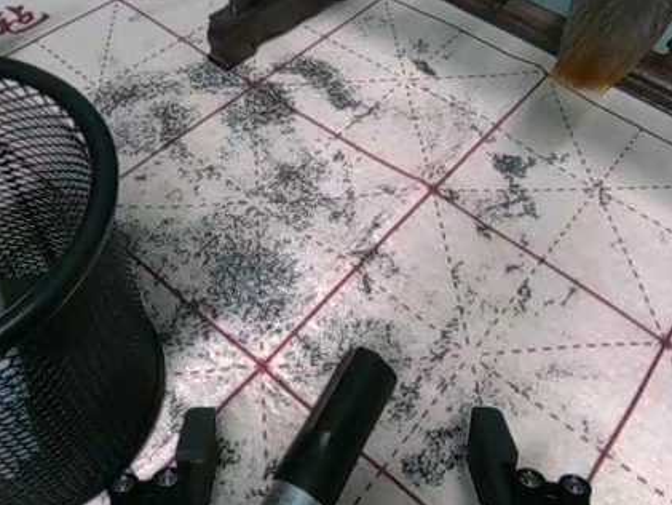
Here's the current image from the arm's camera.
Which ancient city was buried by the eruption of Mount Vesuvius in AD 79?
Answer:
Pompeii
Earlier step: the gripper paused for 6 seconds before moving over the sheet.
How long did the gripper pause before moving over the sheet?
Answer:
6 seconds
Depth estimate for the spot at (406, 2), please. A rough figure will do.
Answer:
about 32 centimetres
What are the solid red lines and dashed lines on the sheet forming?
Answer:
A grid of squares with guide lines
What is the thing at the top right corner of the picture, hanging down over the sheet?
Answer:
It looks like the bristles of a brush, brown and fading to orange at the tip.
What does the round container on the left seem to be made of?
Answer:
It seems to be made of black metal mesh.
